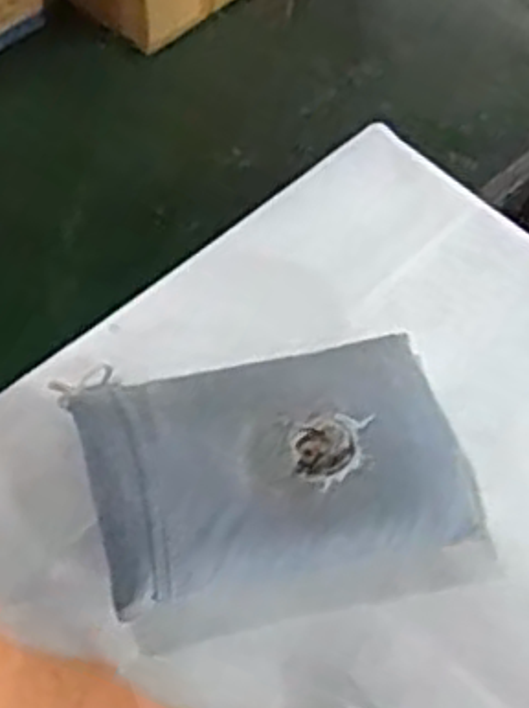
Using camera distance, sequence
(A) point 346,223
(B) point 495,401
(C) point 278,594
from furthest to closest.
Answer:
1. (A) point 346,223
2. (B) point 495,401
3. (C) point 278,594

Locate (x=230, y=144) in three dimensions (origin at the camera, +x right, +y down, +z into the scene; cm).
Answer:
(-4.8, -29.0, 154.9)

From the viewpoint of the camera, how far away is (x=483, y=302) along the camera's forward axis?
1.880 feet

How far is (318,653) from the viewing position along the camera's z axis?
17.61 inches

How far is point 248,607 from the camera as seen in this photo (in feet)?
1.479

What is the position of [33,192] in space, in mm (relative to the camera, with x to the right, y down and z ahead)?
(-317, -219, 1512)

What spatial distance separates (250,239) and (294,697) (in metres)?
0.261

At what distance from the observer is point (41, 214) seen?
144.9 centimetres

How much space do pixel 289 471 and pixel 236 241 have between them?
17.2 cm

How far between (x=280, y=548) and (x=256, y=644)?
4.2 centimetres

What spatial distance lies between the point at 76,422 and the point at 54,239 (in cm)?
94.4

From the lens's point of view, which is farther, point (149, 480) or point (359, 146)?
point (359, 146)

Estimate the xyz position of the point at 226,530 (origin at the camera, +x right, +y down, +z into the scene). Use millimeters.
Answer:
(-16, 76, 455)

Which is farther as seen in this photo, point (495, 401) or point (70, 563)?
point (495, 401)

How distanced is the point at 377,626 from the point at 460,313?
18.3 centimetres

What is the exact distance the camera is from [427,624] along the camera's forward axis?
463 mm

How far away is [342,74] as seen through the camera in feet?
5.149

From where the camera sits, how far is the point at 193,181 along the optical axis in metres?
1.503

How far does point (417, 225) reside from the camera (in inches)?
23.60

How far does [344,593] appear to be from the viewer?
1.514ft

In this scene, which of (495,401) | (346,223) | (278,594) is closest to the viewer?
(278,594)

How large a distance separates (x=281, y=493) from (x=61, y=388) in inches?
4.97
